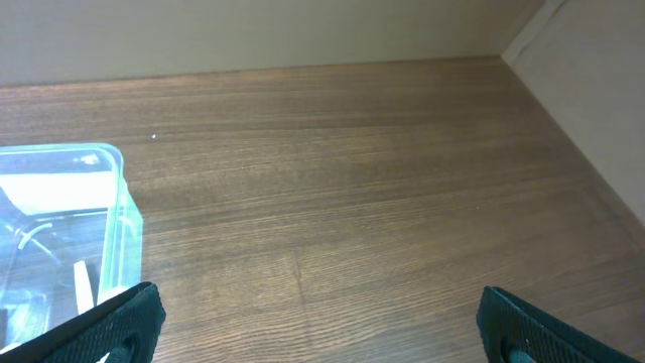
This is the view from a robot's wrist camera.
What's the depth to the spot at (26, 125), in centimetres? 37.6
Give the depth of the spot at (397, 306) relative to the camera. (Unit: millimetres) 334
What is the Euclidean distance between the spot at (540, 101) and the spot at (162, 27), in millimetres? 603
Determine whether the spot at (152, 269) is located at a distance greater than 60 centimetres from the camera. No
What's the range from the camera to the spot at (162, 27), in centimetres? 39.4
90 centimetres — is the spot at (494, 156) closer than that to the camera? Yes
